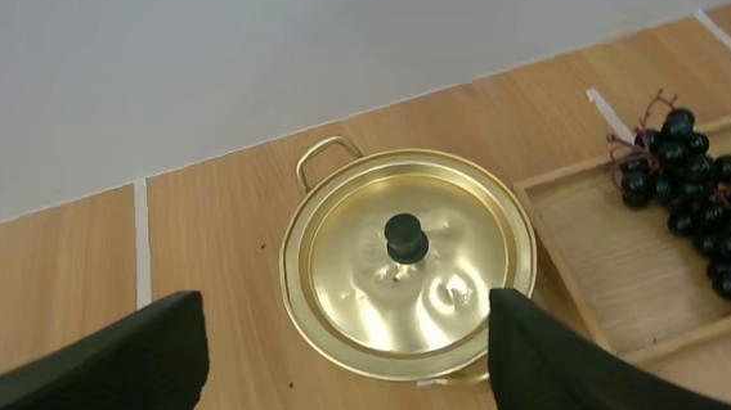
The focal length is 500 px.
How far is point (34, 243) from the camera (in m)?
0.46
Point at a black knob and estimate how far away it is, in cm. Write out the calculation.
Position in the image: (407, 237)
Opposite edges: (406, 213), (406, 264)
Size in the image = 264 - 213 = 51 px
Physical size ≈ 3.4 cm
Distance from the camera = focal length * physical size / size in the image = 500 * 3.4 / 51 = 33.3 cm
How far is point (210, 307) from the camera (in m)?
0.41
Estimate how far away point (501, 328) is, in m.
0.11
